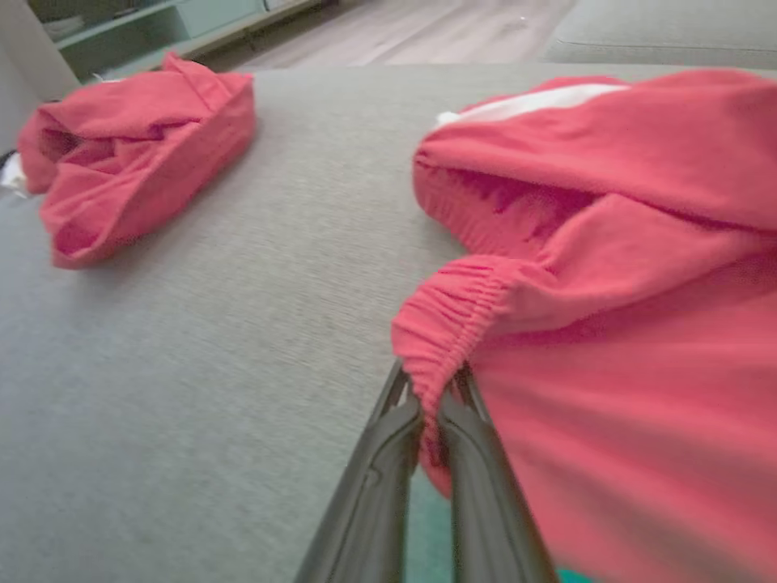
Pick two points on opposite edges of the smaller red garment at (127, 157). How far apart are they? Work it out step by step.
Real span ≈ 14.0 cm
Edges: (46, 194), (252, 102)
Span in the image = √((252 − 46)² + (194 − 102)²) = 226 px
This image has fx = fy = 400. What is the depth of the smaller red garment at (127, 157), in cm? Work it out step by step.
Depth = focal length × real span / span in the image = 400 × 14.0 / 226 = 24.8 cm
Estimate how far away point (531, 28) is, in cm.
162.8
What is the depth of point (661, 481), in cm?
9.7
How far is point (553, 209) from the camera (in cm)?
14.0
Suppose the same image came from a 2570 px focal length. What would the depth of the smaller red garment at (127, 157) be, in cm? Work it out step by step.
Depth = focal length × real span / span in the image = 2570 × 14.0 / 226 = 159.2 cm
